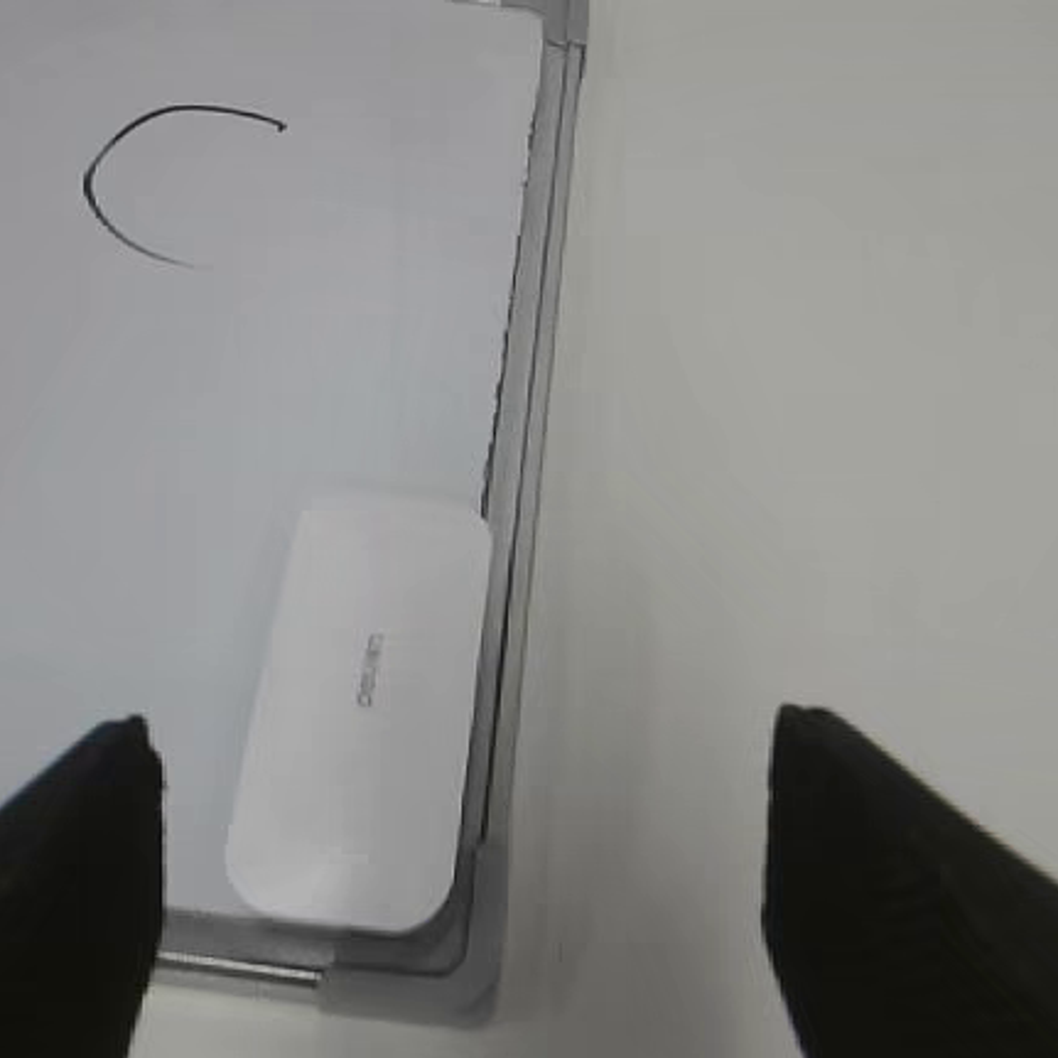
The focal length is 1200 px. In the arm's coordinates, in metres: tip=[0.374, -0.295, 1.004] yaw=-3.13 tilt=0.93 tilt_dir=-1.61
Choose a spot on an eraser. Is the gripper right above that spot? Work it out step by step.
Eraser: pixel (364, 715)
Where the gripper would land: (385, 1055)
Offset right in the image ≈ -0.008 m
Offset up in the image ≈ 0.090 m
Image right, in the arm's axes = (cos(yaw), sin(yaw)) = (cos(-3.13), sin(-3.13)) = (-1.000, -0.012)
Image up, in the arm's axes = (-sin(yaw), cos(yaw)) = (0.012, -1.000)
Move = offset right * image right + offset up * image up = -0.008 * (-1.000, -0.012) + 0.090 * (0.012, -1.000) = (0.009, -0.090) m
New position = tip + move = (0.374, -0.295) + (0.009, -0.090) = (0.383, -0.385) m
Distance to move = sqrt(0.009^2 + (-0.090)^2) = 0.090 m
Lined up (within 0.02 m)? 0.090 >= 0.02, so no
